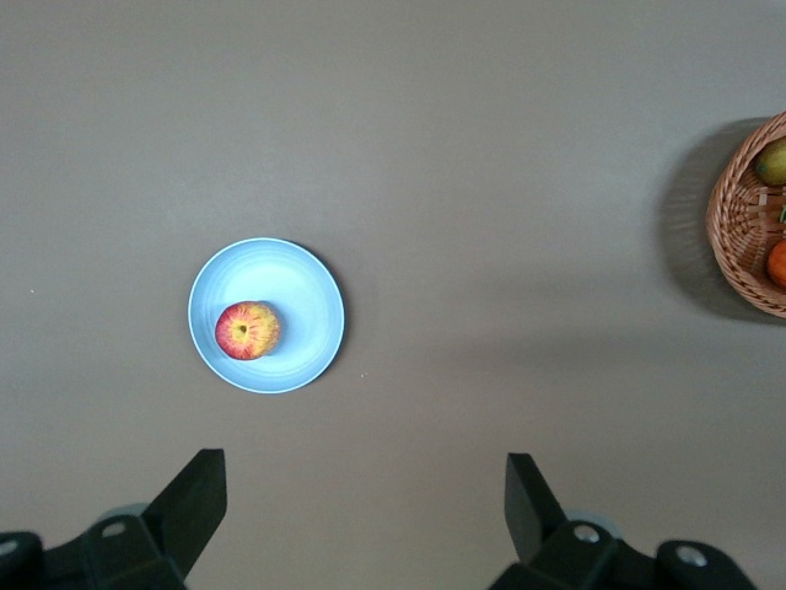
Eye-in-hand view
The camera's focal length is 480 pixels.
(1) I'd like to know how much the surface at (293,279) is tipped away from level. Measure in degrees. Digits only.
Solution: 4
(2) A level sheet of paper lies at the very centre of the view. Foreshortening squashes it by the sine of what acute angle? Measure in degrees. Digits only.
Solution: 83
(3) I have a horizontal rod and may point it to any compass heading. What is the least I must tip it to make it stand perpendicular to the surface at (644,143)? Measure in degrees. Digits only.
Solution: 90
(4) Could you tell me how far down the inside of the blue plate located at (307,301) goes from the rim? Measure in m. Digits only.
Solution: 0.018
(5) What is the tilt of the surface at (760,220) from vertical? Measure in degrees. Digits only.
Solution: 87
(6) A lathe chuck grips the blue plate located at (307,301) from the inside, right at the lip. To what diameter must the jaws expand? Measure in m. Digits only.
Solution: 0.185
